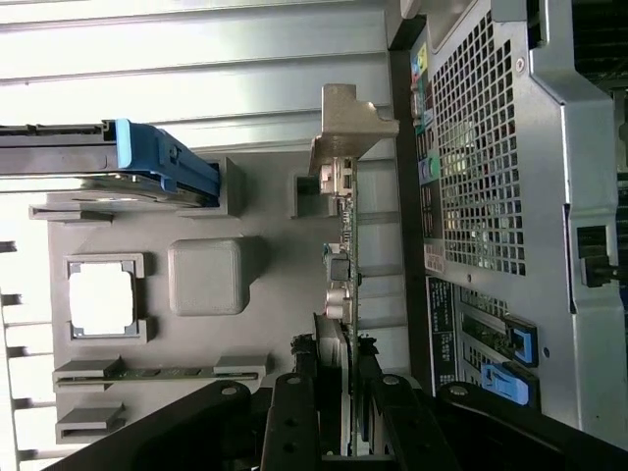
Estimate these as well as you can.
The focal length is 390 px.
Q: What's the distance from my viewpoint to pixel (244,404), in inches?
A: 3.9 in
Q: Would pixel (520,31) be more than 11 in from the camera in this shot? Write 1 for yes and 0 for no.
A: 0
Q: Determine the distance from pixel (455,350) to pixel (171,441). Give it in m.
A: 0.237 m
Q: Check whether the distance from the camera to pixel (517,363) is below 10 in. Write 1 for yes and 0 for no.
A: 1
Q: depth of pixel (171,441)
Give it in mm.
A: 83 mm
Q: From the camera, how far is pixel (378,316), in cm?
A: 29.3 cm
